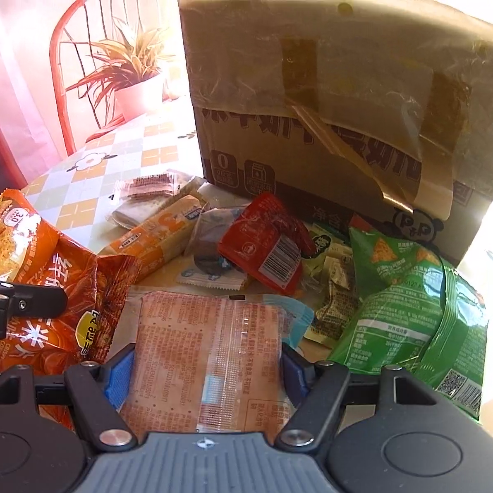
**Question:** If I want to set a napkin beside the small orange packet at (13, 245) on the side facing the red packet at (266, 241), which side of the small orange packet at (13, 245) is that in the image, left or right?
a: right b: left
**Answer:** a: right

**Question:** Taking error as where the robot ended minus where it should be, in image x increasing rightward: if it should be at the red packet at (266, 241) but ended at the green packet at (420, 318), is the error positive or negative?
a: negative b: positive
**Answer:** b: positive

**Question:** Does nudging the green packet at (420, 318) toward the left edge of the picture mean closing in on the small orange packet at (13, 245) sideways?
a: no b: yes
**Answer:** b: yes

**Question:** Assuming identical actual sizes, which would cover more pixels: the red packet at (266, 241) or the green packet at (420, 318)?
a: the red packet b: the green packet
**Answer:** b: the green packet

